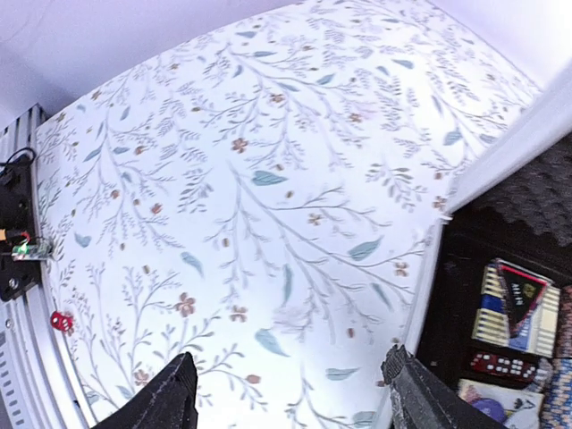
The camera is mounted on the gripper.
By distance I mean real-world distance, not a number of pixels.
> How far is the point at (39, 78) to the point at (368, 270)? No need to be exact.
53 centimetres
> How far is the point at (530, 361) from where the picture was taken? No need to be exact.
About 18 centimetres.
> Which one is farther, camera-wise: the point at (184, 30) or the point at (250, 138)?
It would be the point at (184, 30).
